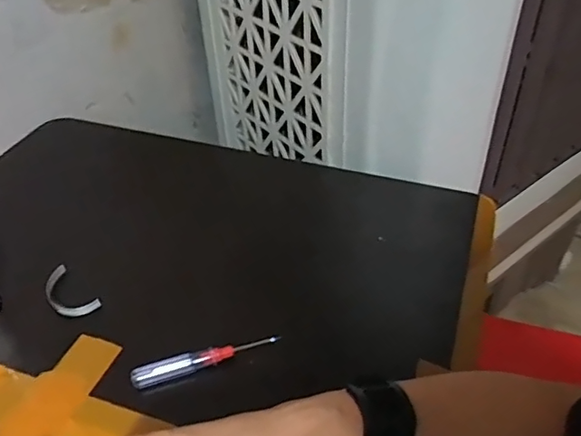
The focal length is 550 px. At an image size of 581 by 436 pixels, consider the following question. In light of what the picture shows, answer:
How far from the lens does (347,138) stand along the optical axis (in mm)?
801

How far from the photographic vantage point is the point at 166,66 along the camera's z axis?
1.019 m

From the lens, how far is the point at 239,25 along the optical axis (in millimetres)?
868

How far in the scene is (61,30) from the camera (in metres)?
0.763

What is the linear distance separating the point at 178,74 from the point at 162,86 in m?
0.068

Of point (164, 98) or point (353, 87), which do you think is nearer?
point (353, 87)

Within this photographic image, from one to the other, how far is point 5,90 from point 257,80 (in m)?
0.374

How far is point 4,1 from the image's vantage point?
0.672 metres

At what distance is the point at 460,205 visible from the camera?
2.052 ft

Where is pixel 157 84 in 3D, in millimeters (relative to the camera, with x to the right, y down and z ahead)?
(-243, -244, 1000)

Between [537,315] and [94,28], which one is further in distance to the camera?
[537,315]

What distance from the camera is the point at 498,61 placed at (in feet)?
2.213

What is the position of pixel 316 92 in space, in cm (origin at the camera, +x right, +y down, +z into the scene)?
(3.7, -18.1, 78.9)

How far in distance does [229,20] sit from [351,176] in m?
0.386

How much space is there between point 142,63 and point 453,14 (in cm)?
53.8

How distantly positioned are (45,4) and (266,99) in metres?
0.349

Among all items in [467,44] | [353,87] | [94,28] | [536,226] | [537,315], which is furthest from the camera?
[537,315]

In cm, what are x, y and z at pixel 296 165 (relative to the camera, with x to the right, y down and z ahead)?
(0.7, -6.7, 69.0)

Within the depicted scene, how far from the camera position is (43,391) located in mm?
438

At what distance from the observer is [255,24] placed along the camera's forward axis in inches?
32.72

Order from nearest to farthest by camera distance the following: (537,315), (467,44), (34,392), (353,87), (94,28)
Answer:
(34,392) < (467,44) < (353,87) < (94,28) < (537,315)

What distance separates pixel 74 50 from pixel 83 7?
0.061 meters
